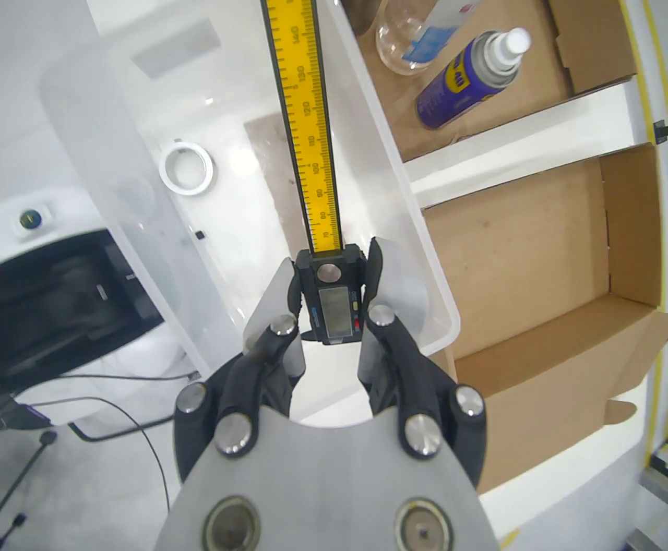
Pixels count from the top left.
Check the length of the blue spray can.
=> about 4.3 in
